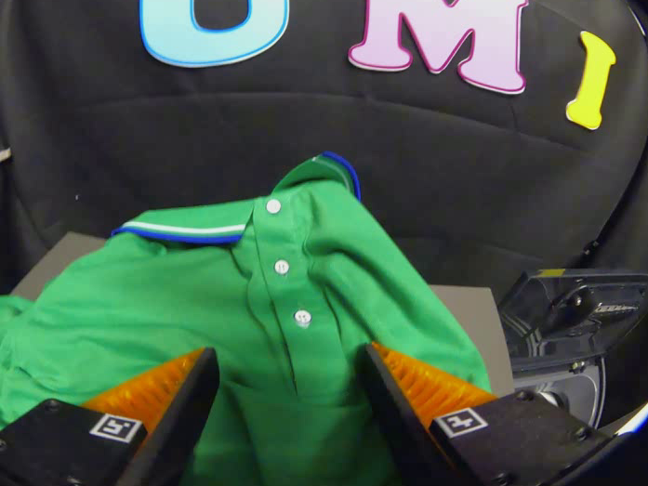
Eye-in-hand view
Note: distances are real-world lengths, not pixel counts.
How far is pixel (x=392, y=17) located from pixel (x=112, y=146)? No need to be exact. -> 73 cm
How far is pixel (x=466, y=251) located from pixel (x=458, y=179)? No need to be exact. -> 27 cm
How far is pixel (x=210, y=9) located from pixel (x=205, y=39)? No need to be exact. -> 8 cm
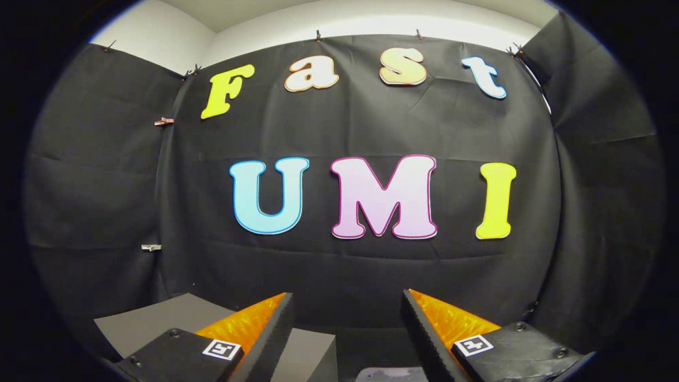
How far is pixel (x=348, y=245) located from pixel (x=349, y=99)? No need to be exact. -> 63 cm
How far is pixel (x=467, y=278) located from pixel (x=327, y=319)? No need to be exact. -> 58 cm
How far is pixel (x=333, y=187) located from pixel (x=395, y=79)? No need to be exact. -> 56 cm
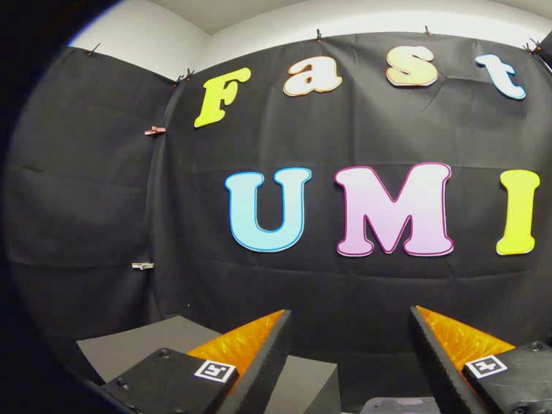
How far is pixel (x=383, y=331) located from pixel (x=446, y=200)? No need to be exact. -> 55 cm
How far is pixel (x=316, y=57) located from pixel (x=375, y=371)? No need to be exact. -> 149 cm
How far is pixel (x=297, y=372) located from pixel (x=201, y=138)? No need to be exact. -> 103 cm
